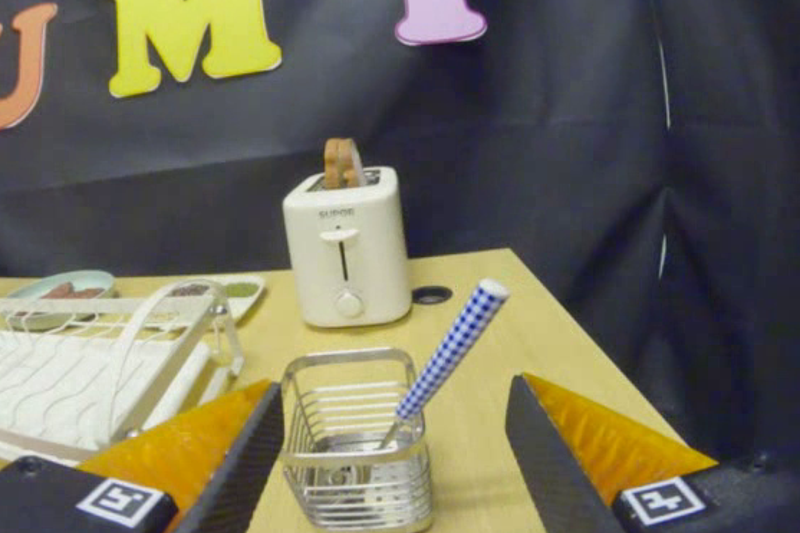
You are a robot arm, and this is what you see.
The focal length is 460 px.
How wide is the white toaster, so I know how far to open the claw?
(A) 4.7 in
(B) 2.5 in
(A)
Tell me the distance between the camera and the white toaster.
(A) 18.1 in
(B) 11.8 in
(A)
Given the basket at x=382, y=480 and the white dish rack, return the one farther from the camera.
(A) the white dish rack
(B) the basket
(A)
